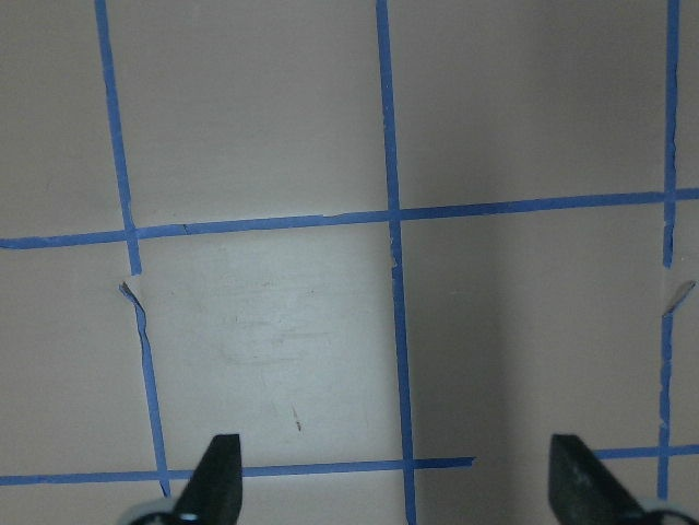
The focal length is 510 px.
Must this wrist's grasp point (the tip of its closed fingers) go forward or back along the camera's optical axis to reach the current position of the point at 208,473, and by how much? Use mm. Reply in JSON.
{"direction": "back", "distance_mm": 38}

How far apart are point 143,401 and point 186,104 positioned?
0.28 metres

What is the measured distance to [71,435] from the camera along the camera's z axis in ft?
1.63

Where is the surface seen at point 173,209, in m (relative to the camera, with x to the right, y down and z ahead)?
(-0.165, -0.047, 0.459)

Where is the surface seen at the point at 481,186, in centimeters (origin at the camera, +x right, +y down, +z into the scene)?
(11.2, -6.6, 44.7)

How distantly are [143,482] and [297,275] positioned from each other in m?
0.26

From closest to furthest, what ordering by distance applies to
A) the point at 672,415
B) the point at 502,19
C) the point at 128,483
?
the point at 502,19
the point at 672,415
the point at 128,483

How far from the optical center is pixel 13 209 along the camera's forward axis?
464mm

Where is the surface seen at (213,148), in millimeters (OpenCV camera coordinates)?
(-125, -101, 449)

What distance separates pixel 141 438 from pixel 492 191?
1.340ft

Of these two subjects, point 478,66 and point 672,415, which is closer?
point 478,66

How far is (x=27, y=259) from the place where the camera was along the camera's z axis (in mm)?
471

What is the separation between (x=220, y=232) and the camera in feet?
1.51

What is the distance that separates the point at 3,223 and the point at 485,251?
0.44m

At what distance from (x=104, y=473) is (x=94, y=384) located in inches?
3.67

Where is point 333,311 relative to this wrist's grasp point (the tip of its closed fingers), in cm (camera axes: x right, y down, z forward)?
(-3.1, -1.3, 30.9)

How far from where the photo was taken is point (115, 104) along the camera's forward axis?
447mm

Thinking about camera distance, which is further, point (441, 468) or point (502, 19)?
point (441, 468)

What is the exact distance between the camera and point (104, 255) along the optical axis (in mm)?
468

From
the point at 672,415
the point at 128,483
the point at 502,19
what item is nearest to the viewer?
the point at 502,19

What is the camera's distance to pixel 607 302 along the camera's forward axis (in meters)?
0.46

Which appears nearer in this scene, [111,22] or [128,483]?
[111,22]

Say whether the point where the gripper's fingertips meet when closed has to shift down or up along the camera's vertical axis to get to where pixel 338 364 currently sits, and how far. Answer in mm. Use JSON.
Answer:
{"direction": "down", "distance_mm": 39}

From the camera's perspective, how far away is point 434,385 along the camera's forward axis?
0.48 m

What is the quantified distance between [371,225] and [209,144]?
16.2cm

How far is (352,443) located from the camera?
0.49 metres

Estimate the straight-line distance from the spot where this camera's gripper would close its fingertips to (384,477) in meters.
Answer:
0.36
